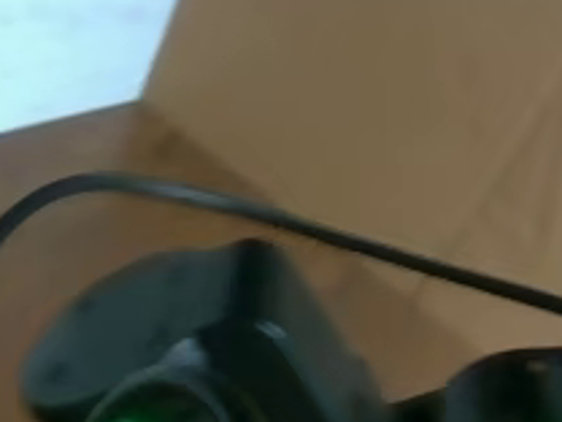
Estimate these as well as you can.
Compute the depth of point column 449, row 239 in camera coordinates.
Somewhere near 94.7 centimeters.
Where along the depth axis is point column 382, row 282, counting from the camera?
Somewhere near 99.2 centimeters.
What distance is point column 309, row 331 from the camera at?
About 19.2 centimeters.
